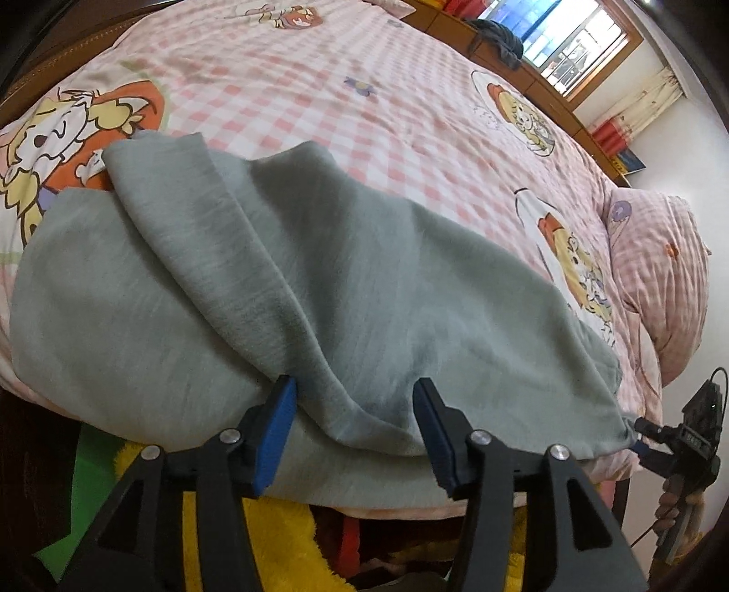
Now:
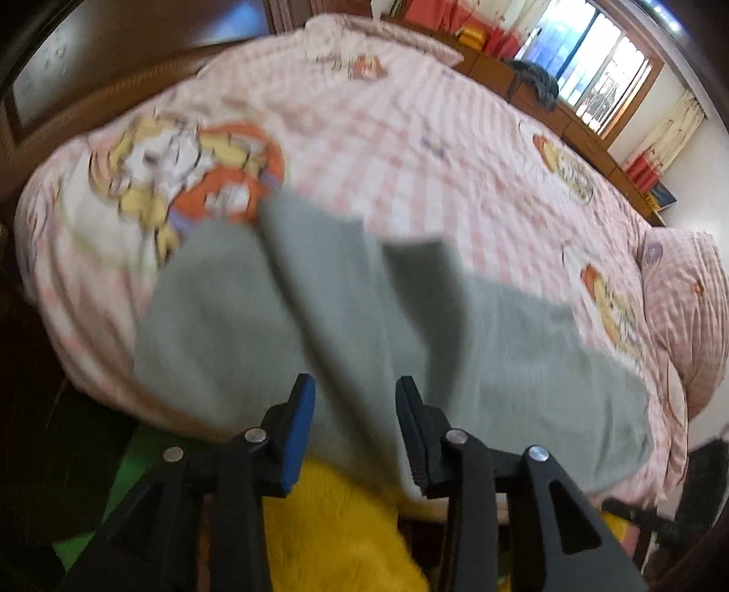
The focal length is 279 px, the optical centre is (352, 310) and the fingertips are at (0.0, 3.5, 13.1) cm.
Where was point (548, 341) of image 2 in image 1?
[490, 284]
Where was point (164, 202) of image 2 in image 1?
[38, 181]
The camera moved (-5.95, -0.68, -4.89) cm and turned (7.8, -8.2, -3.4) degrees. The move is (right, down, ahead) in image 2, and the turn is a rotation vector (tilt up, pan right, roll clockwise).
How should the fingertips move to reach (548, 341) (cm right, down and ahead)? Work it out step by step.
Match in image 1: (490, 284)
Lens distortion: too large to triangulate
Estimated depth ≈ 23.3 cm
Right of the camera ≈ 20.1 cm
Down from the camera ≈ 3.1 cm
From the fingertips = (right, down, depth) − fingertips = (20.1, 3.1, 23.3) − (0.0, 3.5, 13.1) = (20.1, -0.4, 10.2) cm
Between the fingers? no
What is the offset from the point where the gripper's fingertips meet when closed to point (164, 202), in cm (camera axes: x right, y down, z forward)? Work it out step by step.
Match in image 1: (38, 181)
Lens distortion: too large to triangulate
Estimated depth ≈ 17.0 cm
Right of the camera ≈ -14.8 cm
Down from the camera ≈ -8.5 cm
From the fingertips = (right, down, depth) − fingertips = (-14.8, -8.5, 17.0) − (0.0, 3.5, 13.1) = (-14.8, -12.0, 3.9) cm
Between the fingers? no
